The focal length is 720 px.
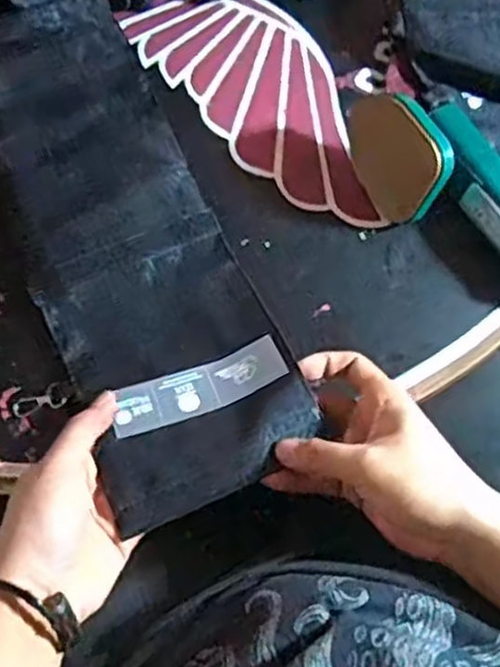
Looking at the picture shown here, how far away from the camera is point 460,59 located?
598 millimetres

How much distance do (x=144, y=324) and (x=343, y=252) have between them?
6.29 inches

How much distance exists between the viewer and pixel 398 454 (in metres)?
0.41

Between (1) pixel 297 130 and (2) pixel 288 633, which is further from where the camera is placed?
(1) pixel 297 130

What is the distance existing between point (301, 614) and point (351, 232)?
295 mm

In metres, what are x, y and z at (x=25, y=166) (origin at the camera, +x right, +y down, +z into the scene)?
(-0.175, -0.130, 0.567)

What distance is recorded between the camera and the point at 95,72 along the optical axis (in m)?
0.60

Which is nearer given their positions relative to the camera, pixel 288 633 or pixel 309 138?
pixel 288 633

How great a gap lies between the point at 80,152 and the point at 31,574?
328 mm

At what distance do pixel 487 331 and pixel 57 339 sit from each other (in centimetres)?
30.5

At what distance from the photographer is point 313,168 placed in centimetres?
58.3

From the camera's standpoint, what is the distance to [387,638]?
1.143 ft

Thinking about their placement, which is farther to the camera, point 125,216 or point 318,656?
point 125,216

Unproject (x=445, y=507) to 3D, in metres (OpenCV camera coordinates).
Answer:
(0.106, 0.094, 0.391)

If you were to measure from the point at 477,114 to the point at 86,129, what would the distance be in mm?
320

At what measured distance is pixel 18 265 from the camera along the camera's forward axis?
538 millimetres

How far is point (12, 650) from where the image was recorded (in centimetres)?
36.2

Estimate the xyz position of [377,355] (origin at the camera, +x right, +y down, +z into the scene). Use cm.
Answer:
(9.1, 1.6, 51.2)

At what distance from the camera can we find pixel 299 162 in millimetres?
586

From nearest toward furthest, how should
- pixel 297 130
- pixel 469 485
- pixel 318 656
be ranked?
pixel 318 656 → pixel 469 485 → pixel 297 130

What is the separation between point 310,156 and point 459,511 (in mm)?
318

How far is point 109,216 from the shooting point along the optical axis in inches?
21.39

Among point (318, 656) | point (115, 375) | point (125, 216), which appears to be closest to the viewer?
point (318, 656)
